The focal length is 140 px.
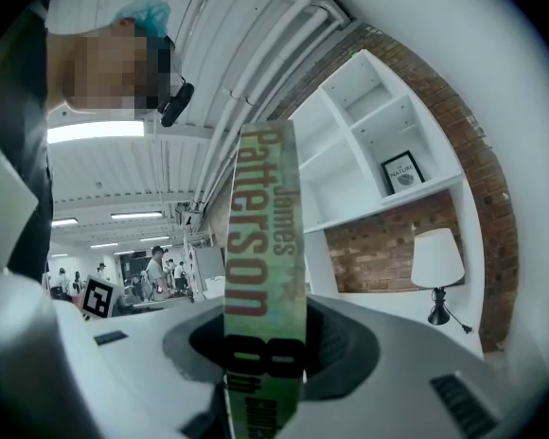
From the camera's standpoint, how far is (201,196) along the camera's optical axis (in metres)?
2.688

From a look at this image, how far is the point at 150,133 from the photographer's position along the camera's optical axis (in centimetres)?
115.0

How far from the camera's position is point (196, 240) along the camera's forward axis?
2979 millimetres

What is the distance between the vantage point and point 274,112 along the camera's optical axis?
1.285 m

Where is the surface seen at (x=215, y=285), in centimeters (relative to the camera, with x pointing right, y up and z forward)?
(-80.0, -89.4, 173.8)

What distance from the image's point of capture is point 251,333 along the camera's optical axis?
0.067 m

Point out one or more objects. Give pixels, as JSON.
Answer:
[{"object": "white table lamp", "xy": [435, 262]}]

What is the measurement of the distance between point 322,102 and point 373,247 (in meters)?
0.835

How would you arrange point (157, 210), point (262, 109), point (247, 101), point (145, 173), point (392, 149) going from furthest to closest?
point (157, 210), point (145, 173), point (262, 109), point (247, 101), point (392, 149)

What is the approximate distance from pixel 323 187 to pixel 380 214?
14.60 inches

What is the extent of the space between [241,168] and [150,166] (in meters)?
2.780

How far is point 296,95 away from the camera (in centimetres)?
103.2

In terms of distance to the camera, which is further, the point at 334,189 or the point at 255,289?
the point at 334,189

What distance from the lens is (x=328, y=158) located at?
65.5 centimetres

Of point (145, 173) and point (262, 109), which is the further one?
point (145, 173)

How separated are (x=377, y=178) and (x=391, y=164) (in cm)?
19.9

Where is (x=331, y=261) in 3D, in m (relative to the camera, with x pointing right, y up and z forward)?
(0.391, -0.284, 0.915)

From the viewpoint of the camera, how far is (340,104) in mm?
618
